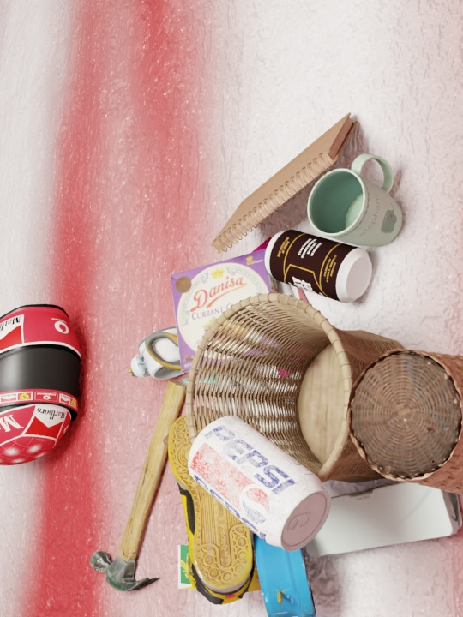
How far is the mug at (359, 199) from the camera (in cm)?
96.2
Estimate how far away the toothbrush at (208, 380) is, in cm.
114.8
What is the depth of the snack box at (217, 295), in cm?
107.8
